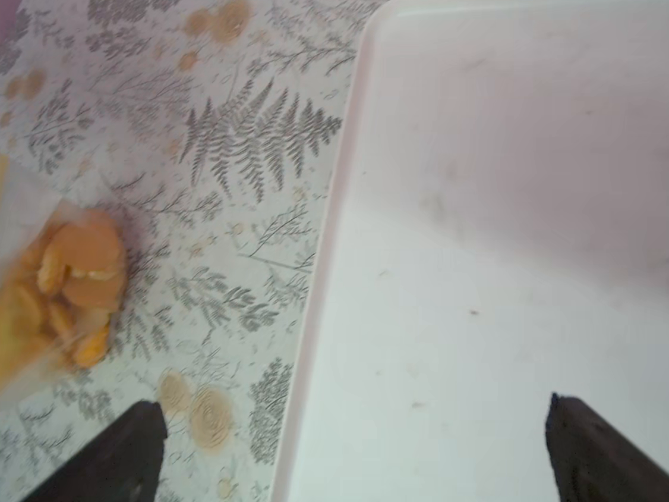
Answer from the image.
The side of the gripper that the white tray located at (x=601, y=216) is on is the right.
The forward distance from the fingertips along the approach axis to the white tray is 5 inches.
